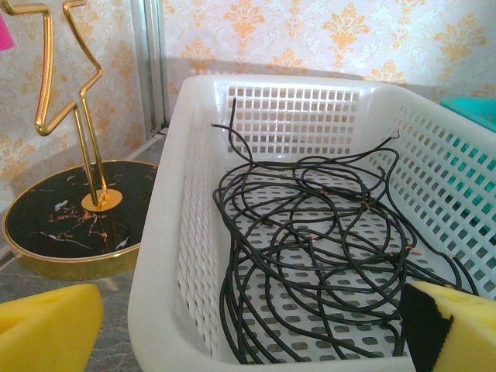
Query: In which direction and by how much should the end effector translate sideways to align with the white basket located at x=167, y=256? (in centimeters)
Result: 3.3 centimeters to the left
